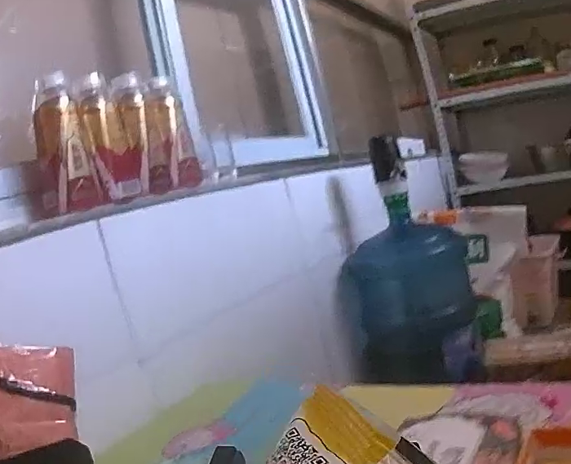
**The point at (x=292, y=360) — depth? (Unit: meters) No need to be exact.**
The camera is 0.88m from the point at (x=292, y=360).

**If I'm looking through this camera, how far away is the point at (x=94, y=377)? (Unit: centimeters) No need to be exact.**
The depth is 55cm.

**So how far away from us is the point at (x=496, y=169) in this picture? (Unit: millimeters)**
1854mm from the camera.

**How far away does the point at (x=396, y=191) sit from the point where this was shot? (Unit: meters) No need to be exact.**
I'd estimate 1.04m.

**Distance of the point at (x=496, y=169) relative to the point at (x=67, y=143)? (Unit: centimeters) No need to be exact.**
Roughly 169cm.

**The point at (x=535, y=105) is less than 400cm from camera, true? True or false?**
True

